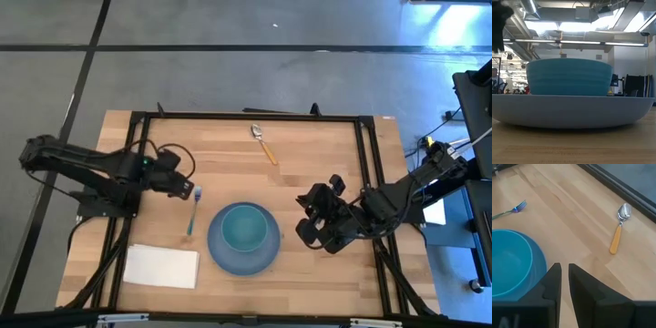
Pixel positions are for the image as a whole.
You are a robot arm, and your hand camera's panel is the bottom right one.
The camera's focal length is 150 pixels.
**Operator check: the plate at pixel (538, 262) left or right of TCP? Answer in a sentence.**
To bring the tool in line with the plate at pixel (538, 262), nudge it left.

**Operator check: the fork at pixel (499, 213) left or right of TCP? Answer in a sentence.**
To bring the tool in line with the fork at pixel (499, 213), nudge it left.

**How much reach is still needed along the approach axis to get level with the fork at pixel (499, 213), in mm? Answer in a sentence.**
The remaining forward travel before the fingers are even with the fork at pixel (499, 213) is 388 millimetres.

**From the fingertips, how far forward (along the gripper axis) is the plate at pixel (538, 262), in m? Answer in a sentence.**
The gripper's remaining advance to be level with the plate at pixel (538, 262) is 0.240 metres.

